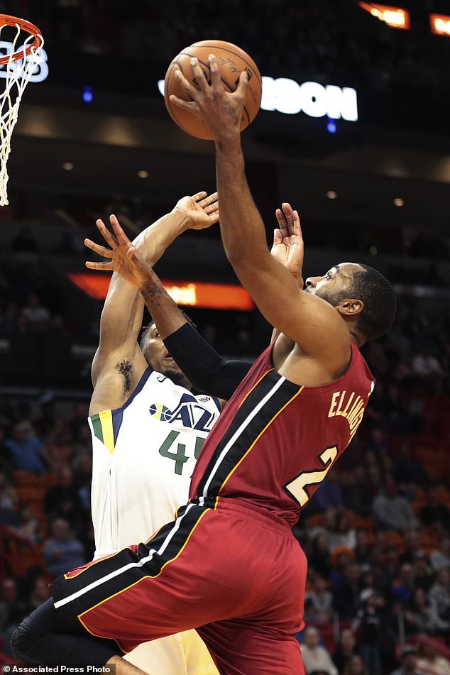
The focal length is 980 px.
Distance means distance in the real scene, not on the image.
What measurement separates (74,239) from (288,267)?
15.3 meters

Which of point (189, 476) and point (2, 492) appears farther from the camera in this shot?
point (2, 492)

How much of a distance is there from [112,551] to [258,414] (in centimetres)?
118

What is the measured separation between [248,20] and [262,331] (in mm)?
5930

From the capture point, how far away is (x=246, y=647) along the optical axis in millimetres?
3354

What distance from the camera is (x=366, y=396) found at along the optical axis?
3518mm

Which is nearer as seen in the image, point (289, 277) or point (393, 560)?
point (289, 277)

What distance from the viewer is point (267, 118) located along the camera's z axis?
52.5ft

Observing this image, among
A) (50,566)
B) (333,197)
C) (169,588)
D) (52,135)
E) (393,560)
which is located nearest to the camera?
(169,588)

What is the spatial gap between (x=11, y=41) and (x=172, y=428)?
739 cm

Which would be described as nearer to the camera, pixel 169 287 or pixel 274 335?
pixel 274 335

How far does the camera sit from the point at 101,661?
3207mm

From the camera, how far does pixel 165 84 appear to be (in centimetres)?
373

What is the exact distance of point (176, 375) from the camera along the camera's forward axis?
4.78 metres

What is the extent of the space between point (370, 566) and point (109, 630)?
390 inches

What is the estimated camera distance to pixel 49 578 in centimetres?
1057

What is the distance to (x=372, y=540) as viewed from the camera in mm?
13898

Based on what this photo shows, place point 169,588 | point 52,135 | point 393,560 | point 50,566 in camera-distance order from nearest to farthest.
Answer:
point 169,588 < point 50,566 < point 393,560 < point 52,135

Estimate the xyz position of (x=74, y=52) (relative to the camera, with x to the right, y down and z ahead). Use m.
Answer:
(-2.38, -4.49, 15.38)

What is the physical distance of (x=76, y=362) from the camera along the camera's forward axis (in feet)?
51.2

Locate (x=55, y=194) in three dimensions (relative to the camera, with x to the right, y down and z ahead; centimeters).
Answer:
(-362, -305, 2084)

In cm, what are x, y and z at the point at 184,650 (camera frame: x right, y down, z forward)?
(-17, 132, 411)

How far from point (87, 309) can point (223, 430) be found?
14.6 m
